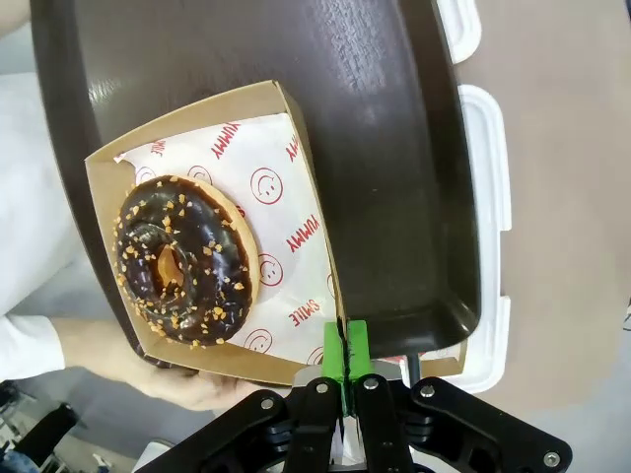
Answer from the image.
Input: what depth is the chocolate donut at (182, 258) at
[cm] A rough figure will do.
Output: ~16 cm
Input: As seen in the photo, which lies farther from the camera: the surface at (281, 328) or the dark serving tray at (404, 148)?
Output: the dark serving tray at (404, 148)
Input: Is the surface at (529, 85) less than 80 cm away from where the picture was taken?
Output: yes
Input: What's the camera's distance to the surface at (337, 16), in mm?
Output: ~204 mm
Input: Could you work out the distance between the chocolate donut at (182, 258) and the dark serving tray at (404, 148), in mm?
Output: ~155 mm
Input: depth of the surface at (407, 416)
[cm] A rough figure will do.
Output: ~10 cm
